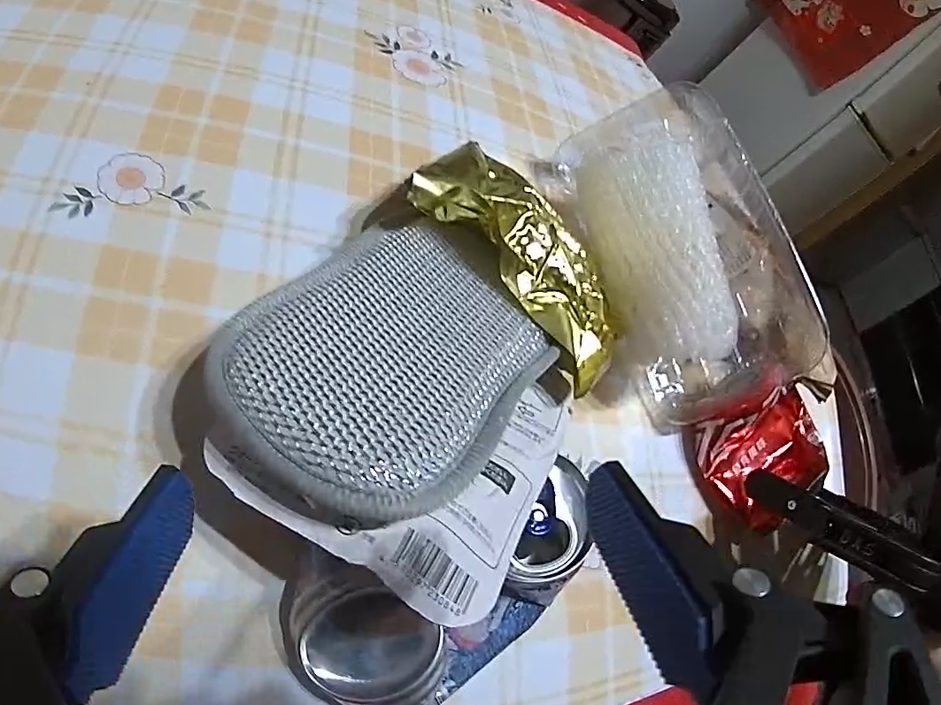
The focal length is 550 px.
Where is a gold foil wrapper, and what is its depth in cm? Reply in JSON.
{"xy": [547, 268], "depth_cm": 22.4}
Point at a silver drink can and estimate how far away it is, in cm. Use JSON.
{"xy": [365, 651], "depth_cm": 16.0}
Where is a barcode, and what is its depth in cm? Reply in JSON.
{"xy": [419, 555], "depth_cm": 15.2}
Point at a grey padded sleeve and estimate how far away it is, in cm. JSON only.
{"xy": [374, 379], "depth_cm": 16.7}
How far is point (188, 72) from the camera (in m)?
0.26
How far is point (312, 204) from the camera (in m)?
0.25
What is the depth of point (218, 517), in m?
0.18
